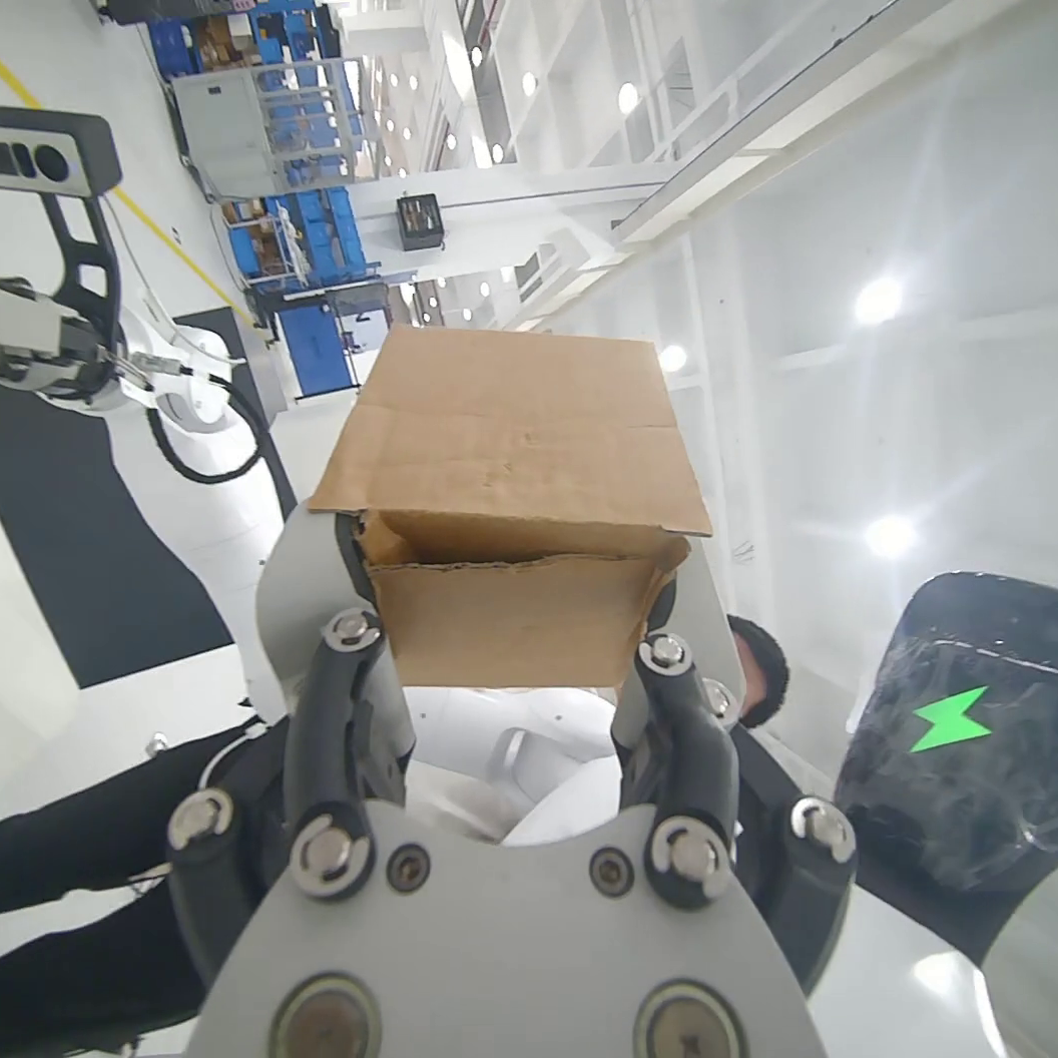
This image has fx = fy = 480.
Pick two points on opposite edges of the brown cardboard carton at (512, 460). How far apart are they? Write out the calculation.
True span ~ 10.3 cm
Endpoints: (501, 685), (519, 333)
Span in pixels = sqrt((519 - 501)**2 + (685 - 333)**2) = 352 px
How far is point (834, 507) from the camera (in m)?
5.48
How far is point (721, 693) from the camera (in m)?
0.09
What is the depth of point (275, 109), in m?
4.74
